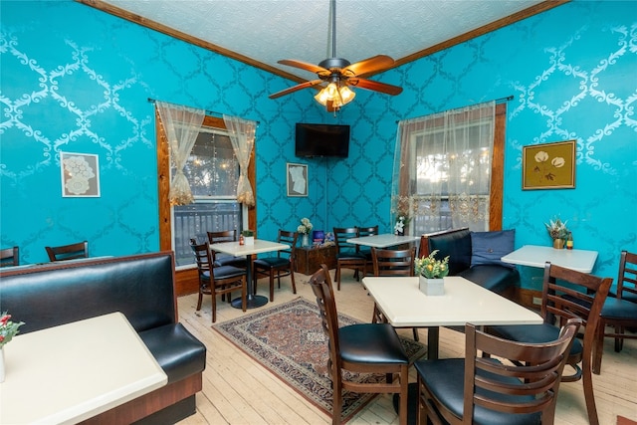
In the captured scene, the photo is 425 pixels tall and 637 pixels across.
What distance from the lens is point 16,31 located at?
2768 mm

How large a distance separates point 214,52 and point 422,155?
345 centimetres

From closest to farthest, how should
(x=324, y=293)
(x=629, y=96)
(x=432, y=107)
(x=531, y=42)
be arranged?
(x=324, y=293) → (x=629, y=96) → (x=531, y=42) → (x=432, y=107)

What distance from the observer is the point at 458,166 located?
396 centimetres

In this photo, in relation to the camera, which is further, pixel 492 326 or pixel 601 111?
pixel 601 111

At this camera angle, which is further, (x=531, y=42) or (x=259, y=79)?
(x=259, y=79)

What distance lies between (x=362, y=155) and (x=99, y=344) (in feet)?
15.2

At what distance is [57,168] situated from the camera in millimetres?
3018

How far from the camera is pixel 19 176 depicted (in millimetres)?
2818

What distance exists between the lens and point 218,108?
4.25 m

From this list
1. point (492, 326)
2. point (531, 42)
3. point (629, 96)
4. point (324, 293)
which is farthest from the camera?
point (531, 42)

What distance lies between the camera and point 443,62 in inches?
162

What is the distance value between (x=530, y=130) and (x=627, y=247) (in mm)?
1541

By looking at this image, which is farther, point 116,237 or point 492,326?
point 116,237

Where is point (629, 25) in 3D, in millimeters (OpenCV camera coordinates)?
(3070, -1847, 2803)

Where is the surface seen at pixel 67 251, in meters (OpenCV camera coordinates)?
(-2.59, 0.40, 2.93)

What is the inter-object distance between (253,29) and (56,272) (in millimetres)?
3464

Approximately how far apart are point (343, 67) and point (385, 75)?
9.42 feet

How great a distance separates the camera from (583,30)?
304 cm

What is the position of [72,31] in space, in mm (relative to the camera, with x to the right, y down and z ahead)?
(-2648, -1947, 3053)

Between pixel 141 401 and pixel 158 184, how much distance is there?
9.17 ft

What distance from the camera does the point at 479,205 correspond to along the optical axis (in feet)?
12.6

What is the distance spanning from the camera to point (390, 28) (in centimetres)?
371
